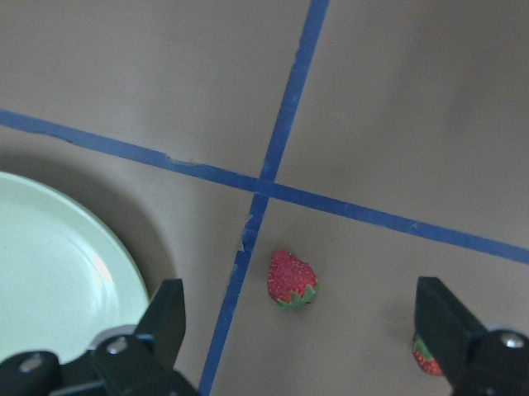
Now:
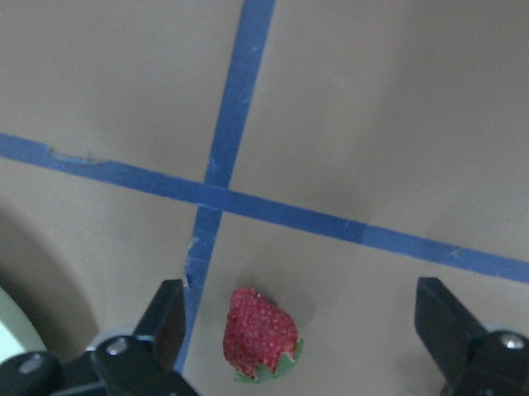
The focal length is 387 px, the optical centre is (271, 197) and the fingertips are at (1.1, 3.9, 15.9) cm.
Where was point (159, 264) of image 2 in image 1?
[225, 233]
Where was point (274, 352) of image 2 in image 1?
[302, 285]
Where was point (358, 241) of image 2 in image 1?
[353, 217]
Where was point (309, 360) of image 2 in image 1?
[322, 305]
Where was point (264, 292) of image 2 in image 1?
[292, 252]
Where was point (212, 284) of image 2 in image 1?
[258, 248]
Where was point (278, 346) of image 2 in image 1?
[305, 281]
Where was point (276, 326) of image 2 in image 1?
[302, 269]
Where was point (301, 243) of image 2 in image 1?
[318, 219]
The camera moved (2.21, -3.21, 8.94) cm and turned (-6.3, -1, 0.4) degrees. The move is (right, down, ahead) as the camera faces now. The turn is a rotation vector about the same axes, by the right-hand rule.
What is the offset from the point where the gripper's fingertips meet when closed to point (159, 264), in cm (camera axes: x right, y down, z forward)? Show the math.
Same point in image 1: (225, 233)
Lens distortion: small
With the camera's turn undone = (225, 233) rotated by (6.3, 1, -0.4) degrees = (232, 191)
Disparity in x = 232 - 159 = 73 px
Pixels from centre = 232 - 271 = -39 px
Depth = (focal length × move right - pixels from centre × move ahead) / disparity = (387 × 2.21 - (-39) × 8.94) / 73 = (855.27 - (-348.66)) / 73 = 1203.93 / 73 = 16.5 cm
Right of the camera = (x - centre x) × depth / focal length = (159 - 271) × 16.5 / 387 = -4.8 cm
Down from the camera = (y - centre y) × depth / focal length = (264 - 197) × 16.5 / 387 = 2.9 cm
Offset = (right, down, depth) - fingertips = (-4.8, 2.9, 16.5) - (1.1, 3.9, 15.9) = (-5.9, -1.0, 0.6) cm
Is that point where the fingertips would close? no
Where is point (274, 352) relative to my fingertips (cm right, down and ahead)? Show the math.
Same point in image 1: (302, 285)
Lens distortion: small
With the camera's turn undone = (302, 285) rotated by (6.3, 1, -0.4) degrees = (309, 241)
Disparity in y = 241 - 352 = -111 px
Pixels from centre = 241 - 197 = 44 px
Depth = (focal length × move down - pixels from centre × move ahead) / disparity = (387 × (-3.21) - 44 × 8.94) / (-111) = (-1242.27 - 393.36) / (-111) = -1635.63 / (-111) = 14.7 cm
Right of the camera = (x - centre x) × depth / focal length = (274 - 271) × 14.7 / 387 = 0.1 cm
Down from the camera = (y - centre y) × depth / focal length = (352 - 197) × 14.7 / 387 = 5.9 cm
Offset = (right, down, depth) - fingertips = (0.1, 5.9, 14.7) - (1.1, 3.9, 15.9) = (-1.0, 2.0, -1.2) cm
Is that point where the fingertips would close? maybe
